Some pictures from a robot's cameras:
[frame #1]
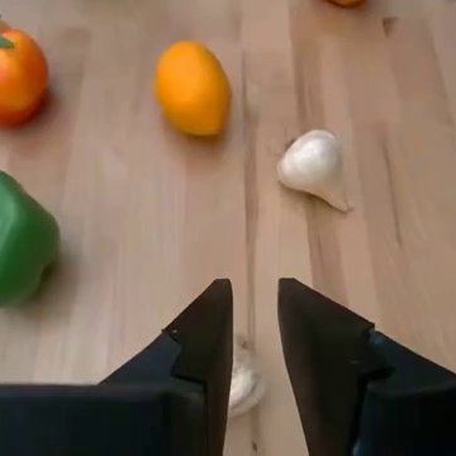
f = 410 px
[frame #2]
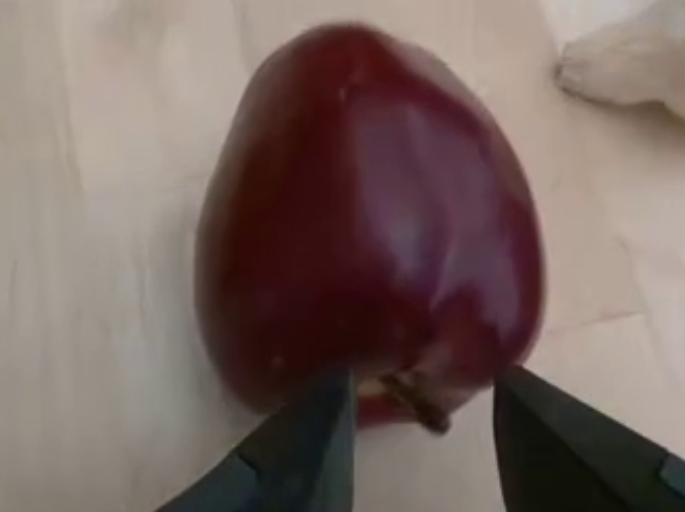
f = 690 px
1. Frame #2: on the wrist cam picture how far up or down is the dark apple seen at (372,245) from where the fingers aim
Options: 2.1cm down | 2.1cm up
2.1cm up
